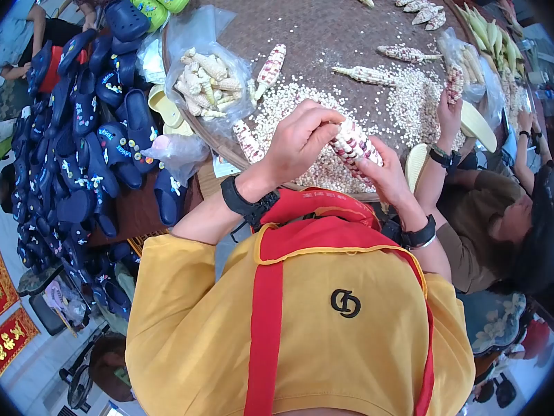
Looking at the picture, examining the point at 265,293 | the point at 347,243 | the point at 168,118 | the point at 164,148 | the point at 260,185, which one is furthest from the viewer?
the point at 168,118

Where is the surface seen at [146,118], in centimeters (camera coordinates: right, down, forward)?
(-41.5, -28.5, 54.0)

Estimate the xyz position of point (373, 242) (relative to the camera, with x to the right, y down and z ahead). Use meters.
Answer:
(0.103, 0.037, 0.208)

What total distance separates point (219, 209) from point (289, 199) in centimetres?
17.6

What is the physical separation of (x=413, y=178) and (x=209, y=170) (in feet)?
2.093

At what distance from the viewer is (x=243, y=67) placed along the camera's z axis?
519mm

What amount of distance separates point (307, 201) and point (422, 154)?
1.313 feet

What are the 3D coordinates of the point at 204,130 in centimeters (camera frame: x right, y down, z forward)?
(-21.0, -22.5, 56.4)

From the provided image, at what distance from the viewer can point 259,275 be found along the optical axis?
178mm

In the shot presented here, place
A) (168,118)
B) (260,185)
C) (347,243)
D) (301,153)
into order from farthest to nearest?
(168,118) → (260,185) → (301,153) → (347,243)

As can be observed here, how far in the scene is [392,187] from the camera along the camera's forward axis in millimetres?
261

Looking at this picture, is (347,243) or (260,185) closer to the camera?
(347,243)

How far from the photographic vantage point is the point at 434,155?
0.448 m

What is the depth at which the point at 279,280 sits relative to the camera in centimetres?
17.0

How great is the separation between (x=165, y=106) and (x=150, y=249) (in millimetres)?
547

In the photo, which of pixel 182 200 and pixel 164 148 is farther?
pixel 182 200

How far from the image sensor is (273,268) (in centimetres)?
18.0

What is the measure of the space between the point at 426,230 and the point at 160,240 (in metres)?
0.397

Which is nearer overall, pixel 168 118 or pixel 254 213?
pixel 254 213

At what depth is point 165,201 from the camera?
2.106 ft

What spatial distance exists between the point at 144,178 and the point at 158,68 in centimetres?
40.2

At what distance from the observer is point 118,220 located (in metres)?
0.713

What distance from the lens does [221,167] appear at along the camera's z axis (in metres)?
0.654
